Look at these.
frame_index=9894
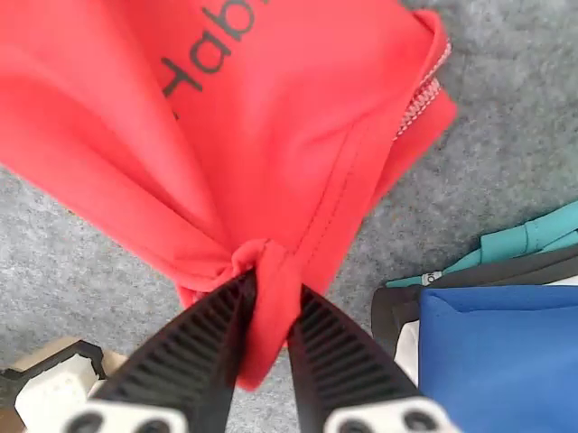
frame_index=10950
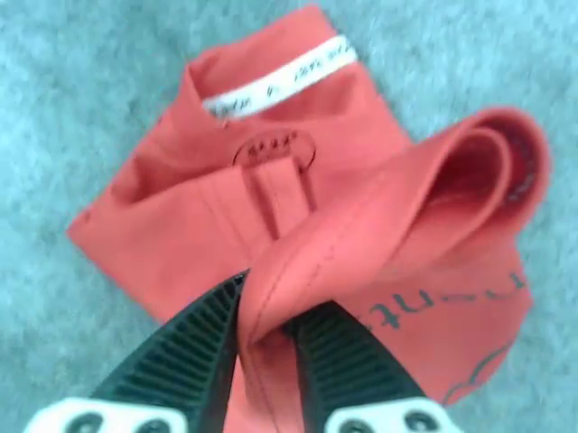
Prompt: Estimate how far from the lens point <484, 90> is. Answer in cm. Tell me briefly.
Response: 17.9 centimeters.

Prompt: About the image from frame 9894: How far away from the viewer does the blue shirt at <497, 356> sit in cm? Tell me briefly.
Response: Somewhere near 15.0 centimeters.

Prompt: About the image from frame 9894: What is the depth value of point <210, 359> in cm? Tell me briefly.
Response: The camera is 9.2 centimeters from point <210, 359>.

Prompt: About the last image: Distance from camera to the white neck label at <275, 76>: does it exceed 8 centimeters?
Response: yes

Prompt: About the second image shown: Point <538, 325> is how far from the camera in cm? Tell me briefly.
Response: Close to 20.2 centimeters.

